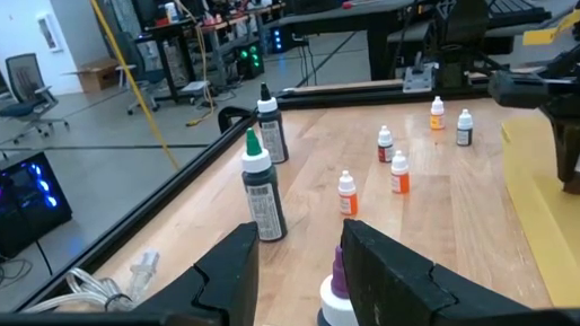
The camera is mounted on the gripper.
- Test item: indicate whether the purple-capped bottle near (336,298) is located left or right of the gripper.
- right
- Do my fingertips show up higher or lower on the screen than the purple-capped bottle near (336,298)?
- higher
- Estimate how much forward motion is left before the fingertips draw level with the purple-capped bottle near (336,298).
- about 7.8cm
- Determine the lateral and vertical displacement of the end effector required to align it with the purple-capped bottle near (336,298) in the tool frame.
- 3.3cm right and 9.1cm down
